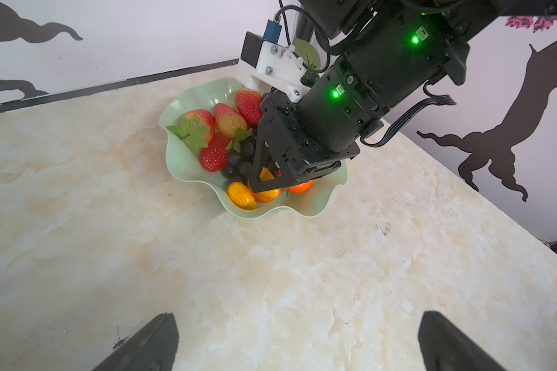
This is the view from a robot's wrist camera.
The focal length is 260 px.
**Question:** Horizontally speaking, is the fruit bowl at 216,92 right of the tool tip? Reply YES or NO.
**Answer:** NO.

**Question:** Which way, and how far, should the hand shift sideways to be centered on the strawberry at 229,120? (Unit: inches)
**Answer:** Left: 3.1 in.

**Question:** Distance the end effector must still advance to draw level with the strawberry at 229,120? (Unit: inches)
**Answer:** ~9.9 in.

**Question:** For the strawberry at 229,120, give the up-or-down offset from the gripper's boresight in the wrist image. (Unit: inches)
**Answer:** Up: 0.4 in.

**Question:** Along the viewing direction, how far away is the fruit bowl at 216,92? (Unit: inches)
**Answer:** ~14.1 in.

